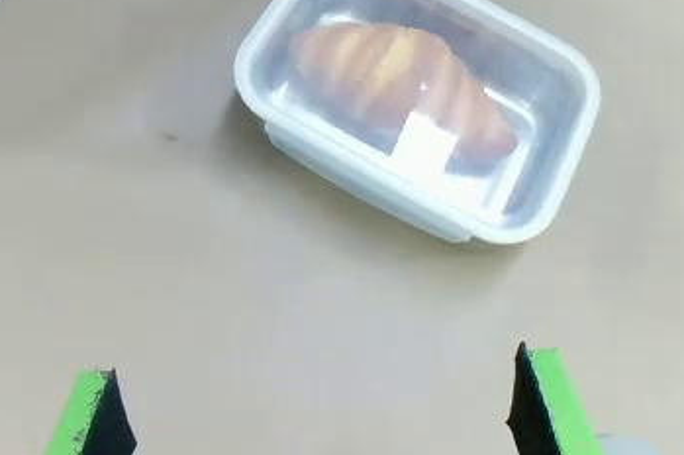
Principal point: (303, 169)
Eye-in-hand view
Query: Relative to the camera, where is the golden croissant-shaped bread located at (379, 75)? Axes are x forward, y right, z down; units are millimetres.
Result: (406, 43, -54)
